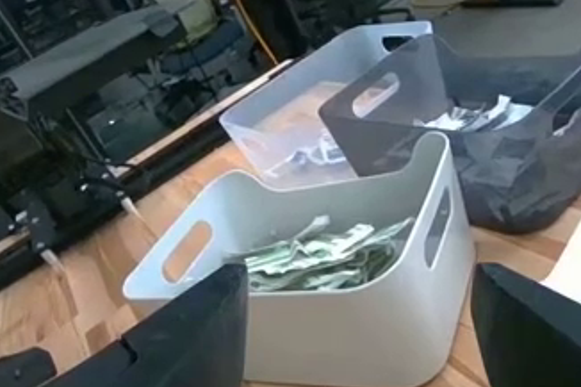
Input: To keep a napkin apart from the dark bin at (x=530, y=161), which side of the photo, right or left, should it be placed on?
Output: left
Input: Suppose the dark bin at (x=530, y=161) gets flicked horizontally so it leaves the picture as soon as possible. Does it go right or left?
Output: right
